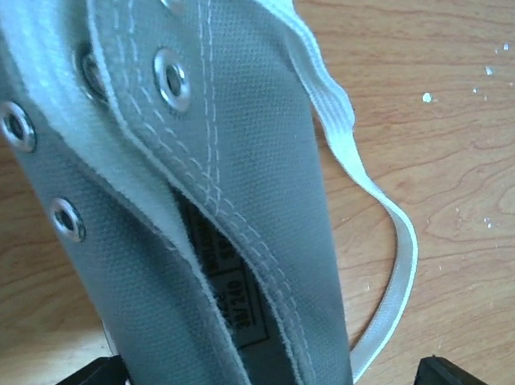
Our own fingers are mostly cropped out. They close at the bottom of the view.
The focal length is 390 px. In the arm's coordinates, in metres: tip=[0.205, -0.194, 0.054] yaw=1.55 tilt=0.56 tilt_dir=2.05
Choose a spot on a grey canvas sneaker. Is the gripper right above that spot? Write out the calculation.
Grey canvas sneaker: at (153, 115)
Going straight down, the gripper lands at: (209, 320)
Offset right in the picture ≈ -0.028 m
Offset up in the picture ≈ 0.058 m
Picture right, in the arm's axes = (cos(yaw), sin(yaw)) = (cos(1.55), sin(1.55)) = (0.021, 1.000)
Picture up, in the arm's axes = (-sin(yaw), cos(yaw)) = (-1.000, 0.021)
Move = offset right × picture right + offset up × picture up = -0.028 × (0.021, 1.000) + 0.058 × (-1.000, 0.021) = (-0.059, -0.027) m
New position = tip + move = (0.205, -0.194) + (-0.059, -0.027) = (0.146, -0.221) m
Distance to move = √((-0.059)² + (-0.027)²) = 0.065 m
Lined up (within 0.02 m)? 0.065 ≥ 0.02, so no
